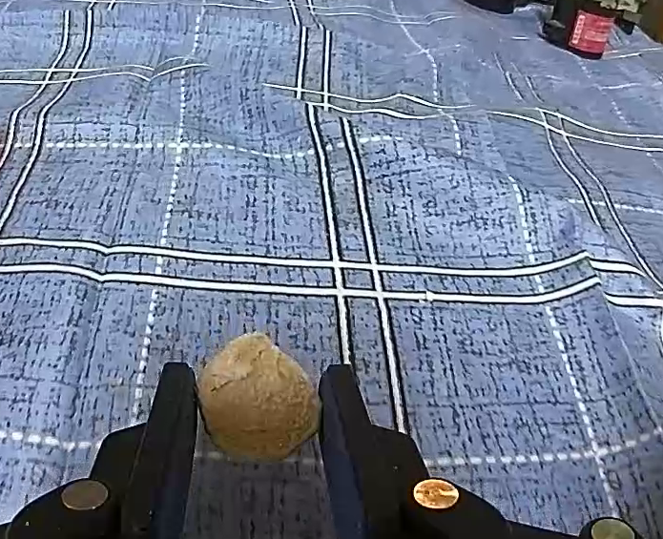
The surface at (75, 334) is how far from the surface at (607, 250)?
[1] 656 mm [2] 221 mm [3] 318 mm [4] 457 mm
[2] 221 mm
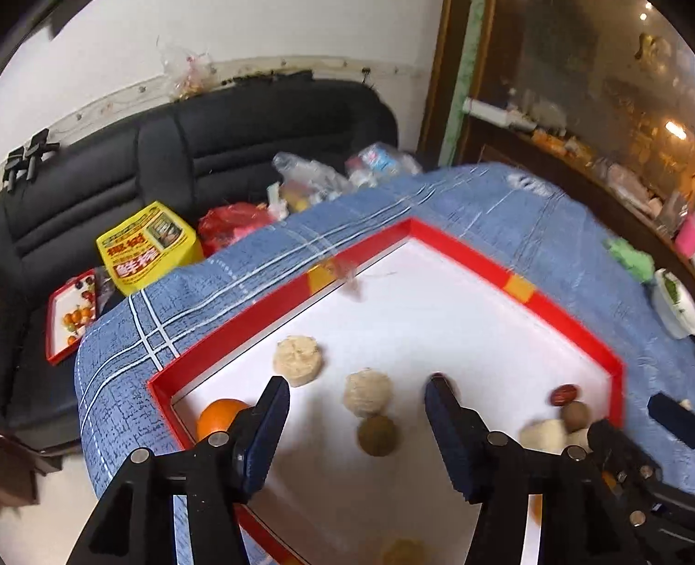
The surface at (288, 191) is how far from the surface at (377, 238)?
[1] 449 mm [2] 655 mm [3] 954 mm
[2] 655 mm
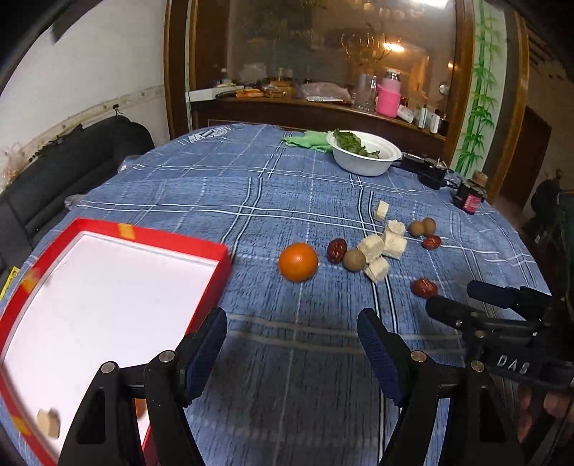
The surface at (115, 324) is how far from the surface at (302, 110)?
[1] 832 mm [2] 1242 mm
[1] 832 mm
